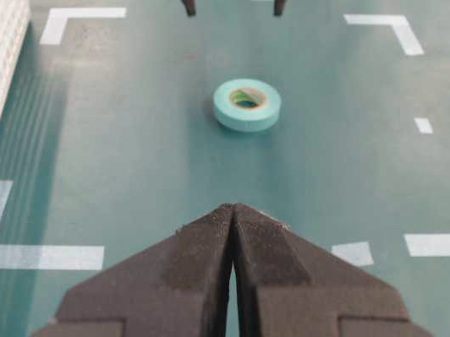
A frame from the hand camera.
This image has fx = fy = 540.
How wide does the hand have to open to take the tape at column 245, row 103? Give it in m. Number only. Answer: 0.050
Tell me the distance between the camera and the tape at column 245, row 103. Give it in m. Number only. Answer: 0.421
